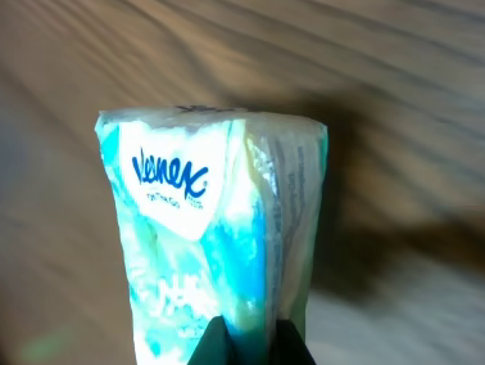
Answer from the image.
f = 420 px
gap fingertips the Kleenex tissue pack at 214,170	42 millimeters.
